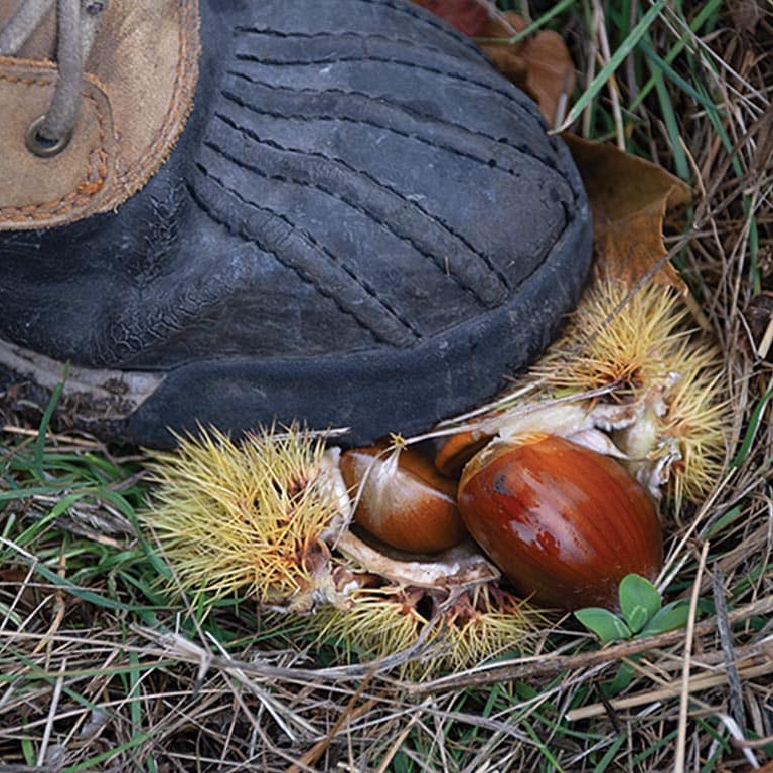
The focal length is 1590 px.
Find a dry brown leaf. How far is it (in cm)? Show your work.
Pixel: (628, 208)
Edges: (597, 142), (657, 281)
Apparent span = √((657 − 597)² + (281 − 142)²) = 151 px
True span ≈ 2.5 cm
Distance from the camera = focal length × true span / apparent span = 1590 × 2.5 / 151 = 26.3 cm
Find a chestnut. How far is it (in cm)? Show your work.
Pixel: (559, 520)
Edges: (464, 469), (656, 572)
Apparent span = √((656 − 464)² + (572 − 469)²) = 218 px
True span ≈ 3.3 cm
Distance from the camera = focal length × true span / apparent span = 1590 × 3.3 / 218 = 24.1 cm
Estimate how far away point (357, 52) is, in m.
0.250
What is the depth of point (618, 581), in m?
0.239
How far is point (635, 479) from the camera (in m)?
0.251
